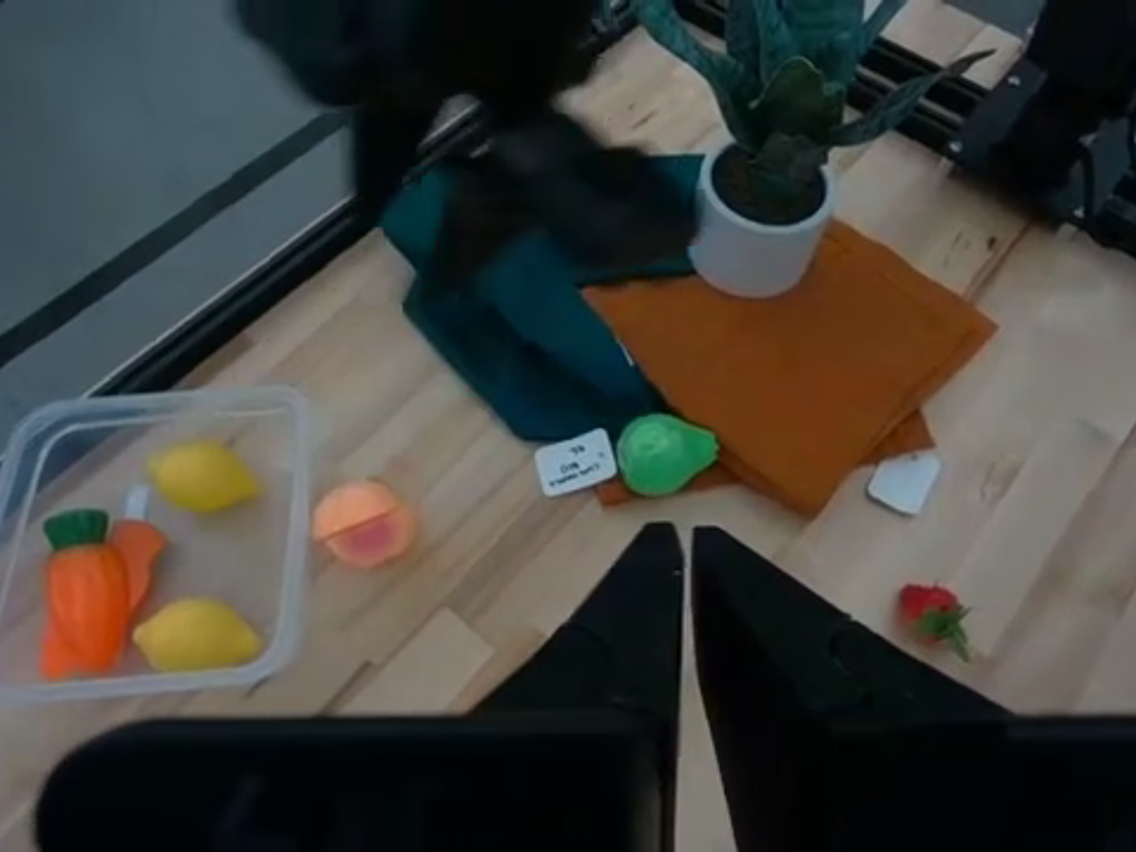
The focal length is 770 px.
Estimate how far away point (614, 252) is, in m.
0.227
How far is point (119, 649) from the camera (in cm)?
43.1
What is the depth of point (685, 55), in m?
0.435
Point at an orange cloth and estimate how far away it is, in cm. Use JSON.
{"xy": [803, 370], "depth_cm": 53.4}
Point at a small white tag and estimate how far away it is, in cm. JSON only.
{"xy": [902, 481], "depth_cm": 50.4}
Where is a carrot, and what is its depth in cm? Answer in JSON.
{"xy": [86, 571], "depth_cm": 42.6}
